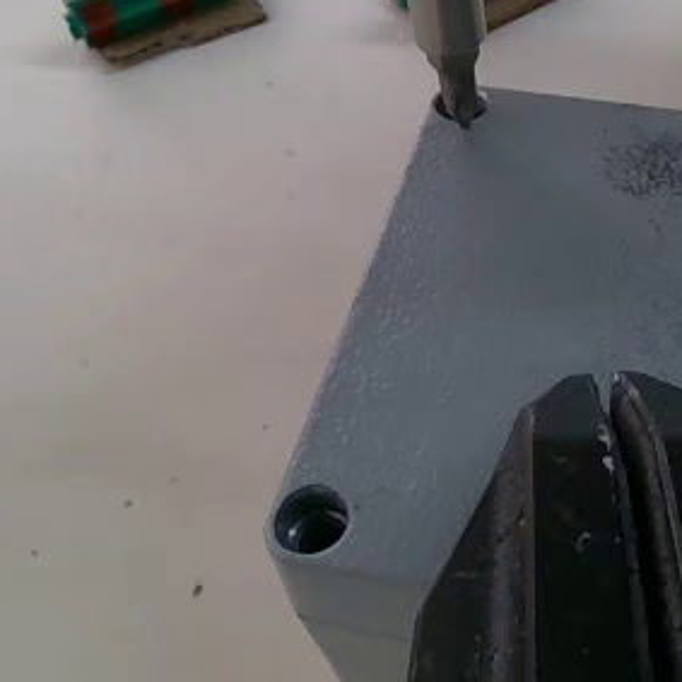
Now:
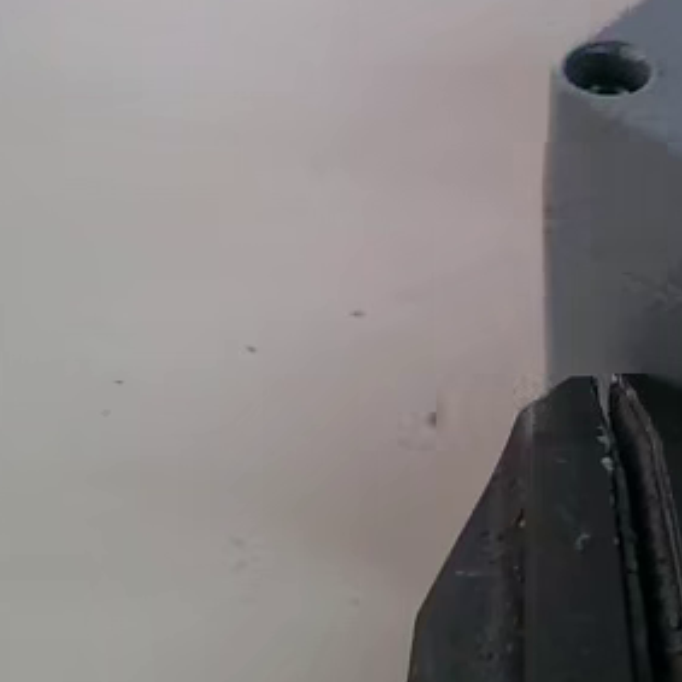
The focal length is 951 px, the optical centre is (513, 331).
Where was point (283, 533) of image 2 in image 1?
out of view
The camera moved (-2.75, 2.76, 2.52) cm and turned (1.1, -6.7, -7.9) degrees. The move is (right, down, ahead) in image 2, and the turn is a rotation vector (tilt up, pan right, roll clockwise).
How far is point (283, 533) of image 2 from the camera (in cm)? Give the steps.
Same point in image 1: out of view, so can't triangulate
Estimated depth ≈ 12.1 cm
